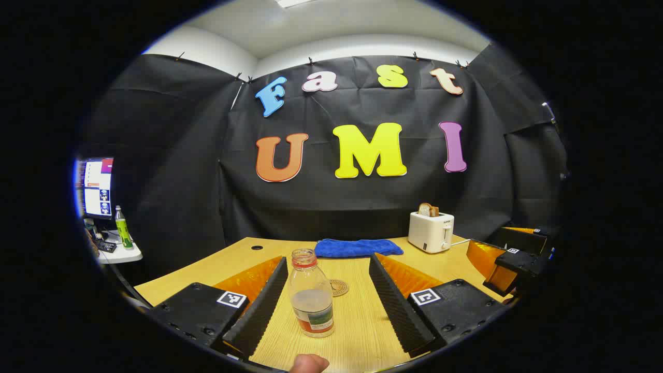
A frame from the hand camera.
The distance from the camera to the point at (230,216) is 0.806 m.
From the viewpoint of this photo, the round coaster seen at (339,287) is 0.394 m away.
The straight-line distance between the white toaster seen at (431,232) and the round coaster seen at (339,287) is 0.364 m.
The folded blue towel seen at (357,247) is at a depth of 0.607 m.
The folded blue towel seen at (357,247) and the point at (230,216) are 0.705 m apart.
